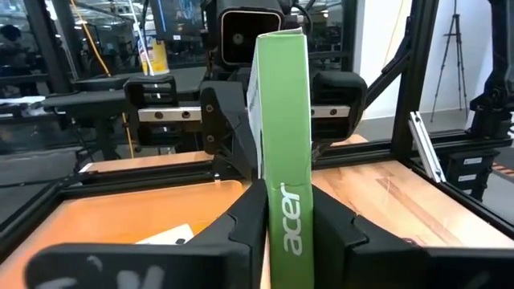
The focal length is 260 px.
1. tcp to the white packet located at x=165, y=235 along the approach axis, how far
Still 0.209 m.
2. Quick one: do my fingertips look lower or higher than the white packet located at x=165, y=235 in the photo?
The fingertips are higher in the photo.
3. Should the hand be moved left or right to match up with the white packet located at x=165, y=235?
Pretty sure it's left.
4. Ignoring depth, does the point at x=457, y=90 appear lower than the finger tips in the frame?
No.
